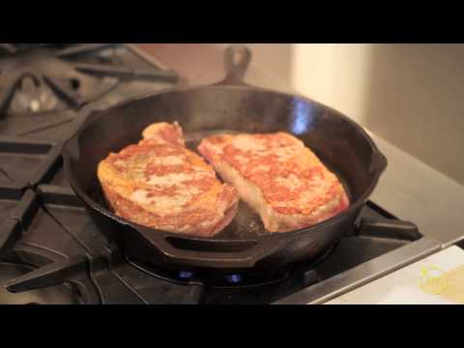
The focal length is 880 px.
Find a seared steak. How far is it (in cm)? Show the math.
Location: (277, 179)
Opposite edges: (204, 140), (339, 212)
Size in pixels = sqrt((339 - 204)**2 + (212 - 140)**2) = 153 px
Actual size ~ 14.7 cm
Distance = focal length * actual size / size in pixels = 880 * 14.7 / 153 = 84.5 cm
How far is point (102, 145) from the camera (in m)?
0.889
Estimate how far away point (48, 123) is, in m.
0.980
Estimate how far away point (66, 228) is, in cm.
82.1
